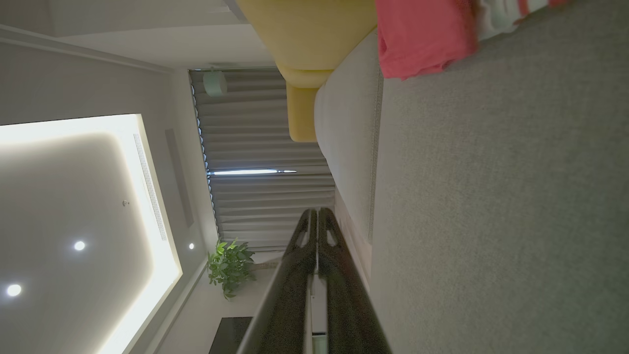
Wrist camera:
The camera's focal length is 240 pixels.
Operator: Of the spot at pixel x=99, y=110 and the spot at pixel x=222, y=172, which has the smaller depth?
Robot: The spot at pixel x=99, y=110
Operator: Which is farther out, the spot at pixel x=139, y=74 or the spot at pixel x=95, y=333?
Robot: The spot at pixel x=139, y=74
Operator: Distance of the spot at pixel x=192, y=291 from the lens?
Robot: 3.52 m
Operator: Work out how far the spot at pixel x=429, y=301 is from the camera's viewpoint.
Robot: 0.22 m
